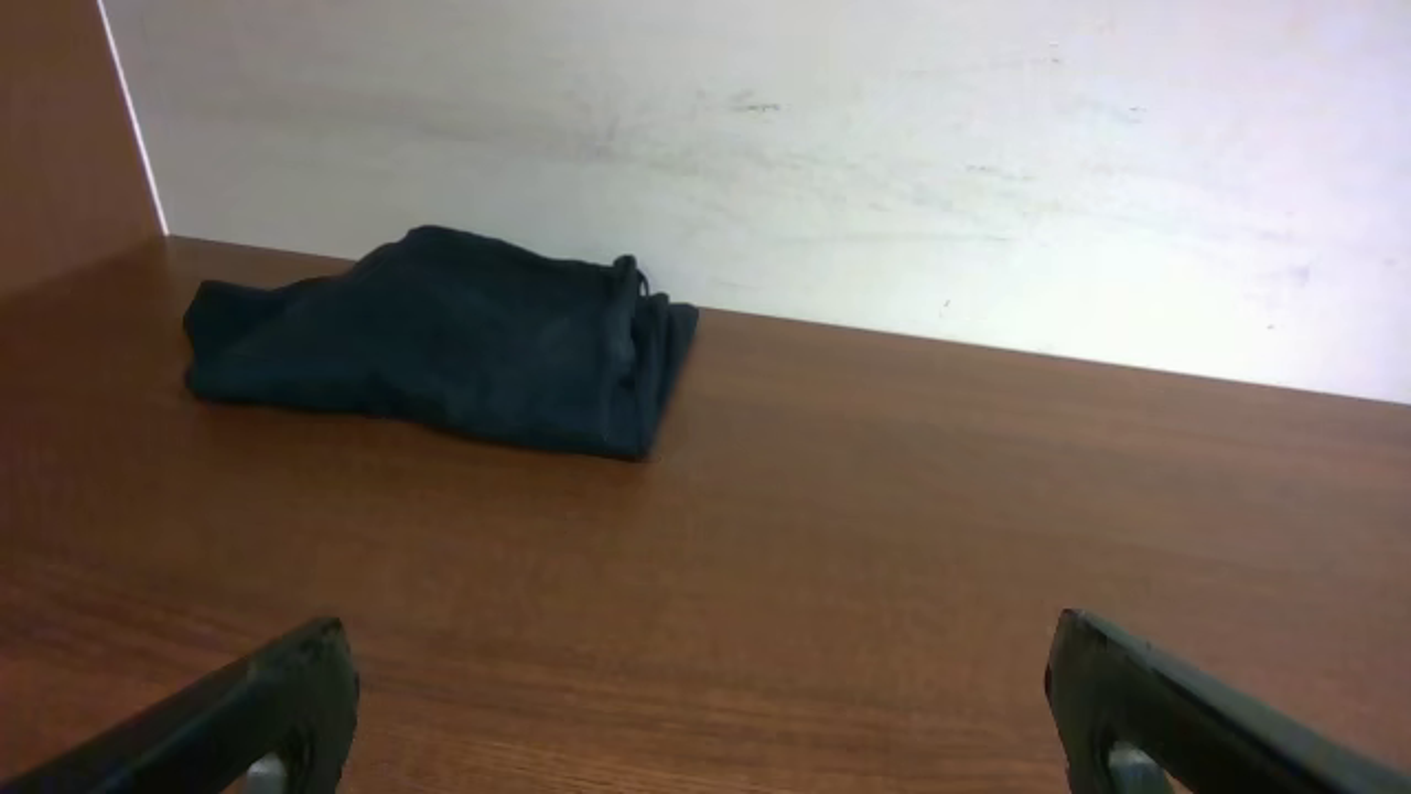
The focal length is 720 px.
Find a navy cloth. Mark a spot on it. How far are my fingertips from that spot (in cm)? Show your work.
Where the fingertips would meet: at (701, 652), depth ~ 9.5 cm
Navy cloth: at (472, 338), depth ~ 45.2 cm
Forward = object depth - fingertip depth = 45.2 - 9.5 = 35.7 cm
Right of the fingertips ~ -14.8 cm
Down from the fingertips ~ -7.2 cm
Total distance = sqrt(forward**2 + right**2 + down**2) = sqrt(35.7**2 + (-14.8)**2 + (-7.2)**2) = 39.3 cm
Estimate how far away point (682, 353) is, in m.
0.543
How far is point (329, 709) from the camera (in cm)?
8.9
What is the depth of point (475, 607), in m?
0.317
